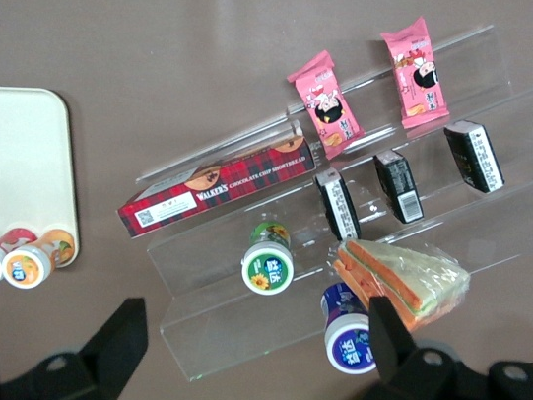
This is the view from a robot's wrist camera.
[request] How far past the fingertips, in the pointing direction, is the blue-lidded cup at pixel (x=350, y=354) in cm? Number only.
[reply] 18.0
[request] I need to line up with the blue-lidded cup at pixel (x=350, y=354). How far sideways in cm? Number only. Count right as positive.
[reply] 6.9
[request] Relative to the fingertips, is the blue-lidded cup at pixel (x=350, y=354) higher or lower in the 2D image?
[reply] lower
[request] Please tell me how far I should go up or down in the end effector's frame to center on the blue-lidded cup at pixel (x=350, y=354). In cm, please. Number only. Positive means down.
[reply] 14.2
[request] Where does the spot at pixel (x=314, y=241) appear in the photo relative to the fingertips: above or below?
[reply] above
